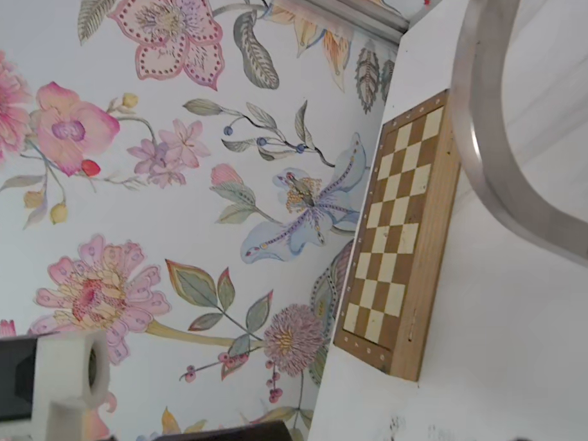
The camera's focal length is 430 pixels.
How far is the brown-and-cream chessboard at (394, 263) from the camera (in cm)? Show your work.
Real size ≈ 23.6 cm
Opposite edges: (374, 366), (427, 100)
Size in the image = sqrt((427 - 374)^2 + (366 - 100)^2) = 271 px
Depth = focal length * real size / size in the image = 430 * 23.6 / 271 = 37.4 cm
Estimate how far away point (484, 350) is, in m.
0.299
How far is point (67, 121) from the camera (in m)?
0.526
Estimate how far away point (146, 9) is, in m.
0.562
